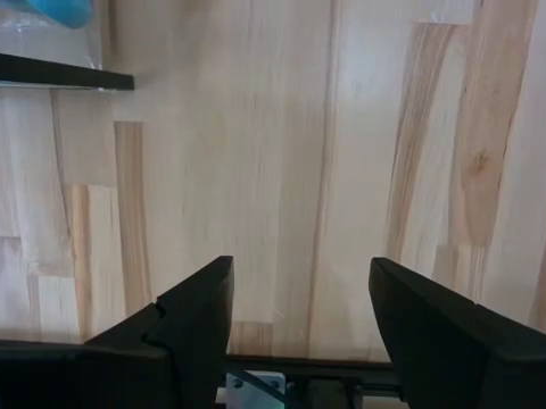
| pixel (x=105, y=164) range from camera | 11.6 in |
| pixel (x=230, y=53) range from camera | 10.7 in |
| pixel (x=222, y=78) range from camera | 10.9 in |
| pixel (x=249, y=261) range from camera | 12.2 in |
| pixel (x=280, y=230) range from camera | 11.9 in |
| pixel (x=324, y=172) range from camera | 11.5 in |
